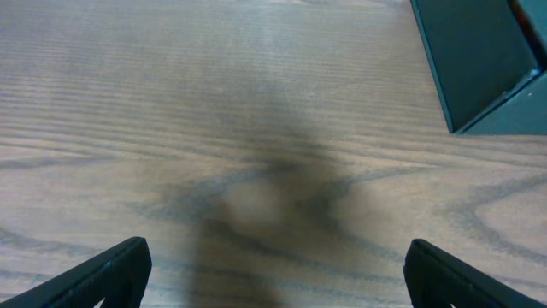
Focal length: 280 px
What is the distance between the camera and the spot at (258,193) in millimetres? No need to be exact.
203
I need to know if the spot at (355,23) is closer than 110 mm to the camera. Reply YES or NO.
NO
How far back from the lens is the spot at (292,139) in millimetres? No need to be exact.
222
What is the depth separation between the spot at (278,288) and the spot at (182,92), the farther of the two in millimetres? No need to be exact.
57
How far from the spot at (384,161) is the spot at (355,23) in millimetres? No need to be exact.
149
